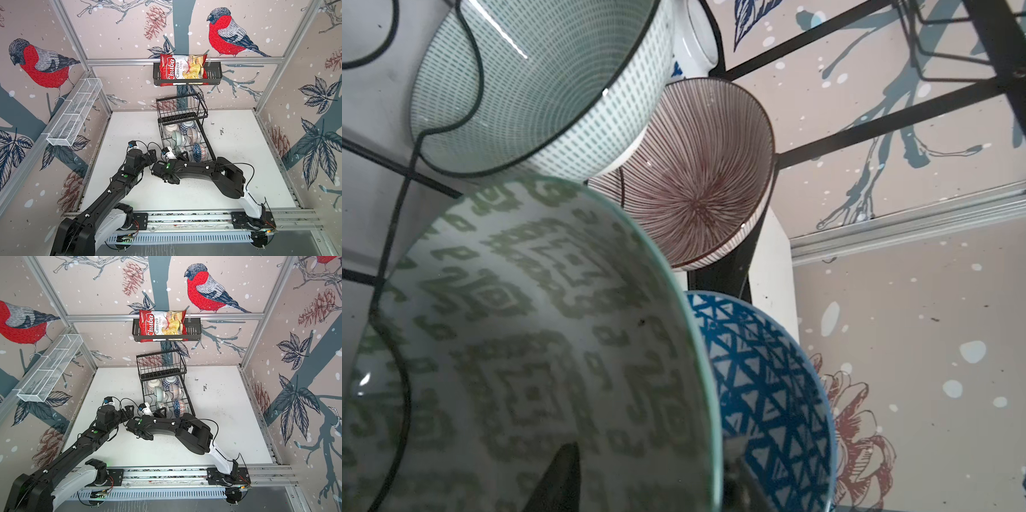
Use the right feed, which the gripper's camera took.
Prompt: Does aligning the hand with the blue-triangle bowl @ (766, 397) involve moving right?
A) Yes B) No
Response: A)

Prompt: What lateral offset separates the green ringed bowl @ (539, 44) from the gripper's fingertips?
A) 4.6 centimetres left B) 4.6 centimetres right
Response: A)

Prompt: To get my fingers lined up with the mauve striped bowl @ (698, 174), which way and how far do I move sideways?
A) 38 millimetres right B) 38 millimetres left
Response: A)

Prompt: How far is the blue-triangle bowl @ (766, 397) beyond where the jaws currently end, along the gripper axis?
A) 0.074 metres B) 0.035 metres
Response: A)

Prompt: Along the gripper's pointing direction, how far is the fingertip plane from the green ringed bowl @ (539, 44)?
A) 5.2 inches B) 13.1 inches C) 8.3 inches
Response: A)

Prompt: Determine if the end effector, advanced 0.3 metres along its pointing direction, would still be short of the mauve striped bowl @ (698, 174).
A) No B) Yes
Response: A)

